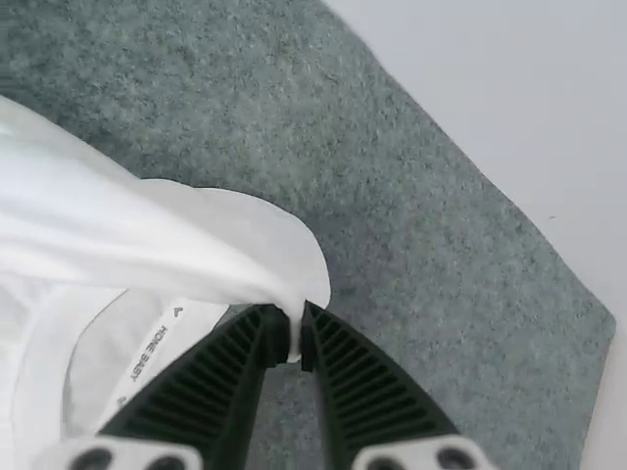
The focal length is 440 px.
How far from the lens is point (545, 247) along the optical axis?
38.5 cm

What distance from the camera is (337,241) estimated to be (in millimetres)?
279

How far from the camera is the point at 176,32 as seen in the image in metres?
0.234

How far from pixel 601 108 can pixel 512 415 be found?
0.793 ft

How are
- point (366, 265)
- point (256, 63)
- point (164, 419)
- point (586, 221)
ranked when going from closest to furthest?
1. point (164, 419)
2. point (256, 63)
3. point (366, 265)
4. point (586, 221)

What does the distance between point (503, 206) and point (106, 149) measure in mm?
291

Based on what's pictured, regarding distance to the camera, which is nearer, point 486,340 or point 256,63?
point 256,63

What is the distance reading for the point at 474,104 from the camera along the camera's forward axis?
0.292 metres

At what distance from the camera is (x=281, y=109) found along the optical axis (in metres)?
0.263

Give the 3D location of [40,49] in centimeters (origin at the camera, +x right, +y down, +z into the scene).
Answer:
(-12.9, -8.5, 20.1)

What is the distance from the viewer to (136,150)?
8.68 inches

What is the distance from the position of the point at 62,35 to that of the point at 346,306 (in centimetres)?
20.8

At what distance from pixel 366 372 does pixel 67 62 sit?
0.202m

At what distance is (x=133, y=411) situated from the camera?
0.083 m

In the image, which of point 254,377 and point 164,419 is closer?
point 164,419

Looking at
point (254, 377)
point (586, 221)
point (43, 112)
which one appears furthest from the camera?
point (586, 221)

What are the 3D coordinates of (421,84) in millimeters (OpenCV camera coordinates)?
(67, -102, 299)

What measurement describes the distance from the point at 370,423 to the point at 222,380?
0.033 m

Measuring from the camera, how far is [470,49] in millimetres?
258

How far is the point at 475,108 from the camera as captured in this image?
294 mm

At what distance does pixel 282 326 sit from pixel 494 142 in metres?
0.246

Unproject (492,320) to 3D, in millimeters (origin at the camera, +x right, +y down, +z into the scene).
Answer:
(133, 67, 349)

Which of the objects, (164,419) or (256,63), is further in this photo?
(256,63)
